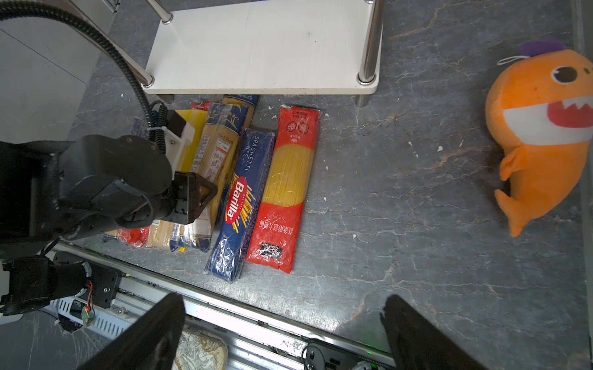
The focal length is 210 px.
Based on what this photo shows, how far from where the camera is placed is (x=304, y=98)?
44.1 cm

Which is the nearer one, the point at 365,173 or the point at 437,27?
the point at 365,173

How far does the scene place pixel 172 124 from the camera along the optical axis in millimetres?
299

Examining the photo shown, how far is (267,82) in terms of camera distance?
0.39m

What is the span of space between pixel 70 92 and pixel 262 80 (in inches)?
26.65

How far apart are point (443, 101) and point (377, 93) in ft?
0.37

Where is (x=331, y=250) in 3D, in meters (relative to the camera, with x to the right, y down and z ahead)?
(0.084, 0.108, 0.367)

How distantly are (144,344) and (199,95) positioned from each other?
1.747ft

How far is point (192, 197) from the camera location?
11.63 inches

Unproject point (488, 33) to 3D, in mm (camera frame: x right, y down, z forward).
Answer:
(380, -263, 385)

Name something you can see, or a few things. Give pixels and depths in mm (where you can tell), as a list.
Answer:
- orange plush toy (539, 128)
- red-ended pack (289, 186): 376 mm
- white label (221, 150): 385 mm
- blue Barilla pack (244, 198): 377 mm

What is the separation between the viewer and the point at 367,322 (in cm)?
33.2

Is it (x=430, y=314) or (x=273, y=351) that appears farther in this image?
(x=273, y=351)

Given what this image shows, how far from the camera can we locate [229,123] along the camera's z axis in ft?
1.30

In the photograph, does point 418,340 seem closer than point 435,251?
Yes

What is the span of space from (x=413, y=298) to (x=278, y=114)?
396 mm

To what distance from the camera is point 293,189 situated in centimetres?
37.4

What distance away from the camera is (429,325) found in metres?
0.07
